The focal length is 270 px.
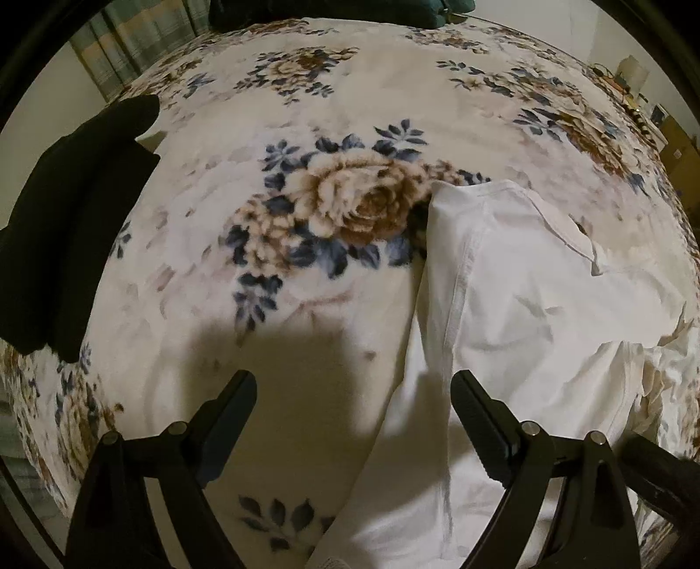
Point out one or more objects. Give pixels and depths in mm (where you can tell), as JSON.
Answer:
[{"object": "white garment", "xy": [525, 315], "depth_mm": 145}, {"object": "floral blanket", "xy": [306, 209], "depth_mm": 192}, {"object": "dark green cloth", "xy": [333, 11]}, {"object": "black garment", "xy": [65, 219]}]

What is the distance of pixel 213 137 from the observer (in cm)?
23.9

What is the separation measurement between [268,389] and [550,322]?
0.19 m

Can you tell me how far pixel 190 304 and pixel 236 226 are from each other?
0.07 metres

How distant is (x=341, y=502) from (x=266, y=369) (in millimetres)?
97

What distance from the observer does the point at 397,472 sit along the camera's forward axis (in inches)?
5.04

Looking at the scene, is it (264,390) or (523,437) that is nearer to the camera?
(523,437)

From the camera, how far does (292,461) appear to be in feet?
0.45

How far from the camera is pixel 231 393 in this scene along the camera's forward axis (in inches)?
3.39

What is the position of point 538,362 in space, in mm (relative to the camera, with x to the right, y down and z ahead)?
(117, 41, 135)

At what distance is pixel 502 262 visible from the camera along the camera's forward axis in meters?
0.15

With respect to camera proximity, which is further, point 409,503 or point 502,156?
point 502,156

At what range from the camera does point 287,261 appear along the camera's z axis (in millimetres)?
179

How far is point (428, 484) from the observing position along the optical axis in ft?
0.40

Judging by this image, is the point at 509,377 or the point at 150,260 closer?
the point at 509,377

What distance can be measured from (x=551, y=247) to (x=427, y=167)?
0.12 metres

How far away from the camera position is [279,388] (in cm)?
15.3

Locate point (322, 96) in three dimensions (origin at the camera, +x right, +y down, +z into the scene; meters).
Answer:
(-0.034, -0.235, 0.249)
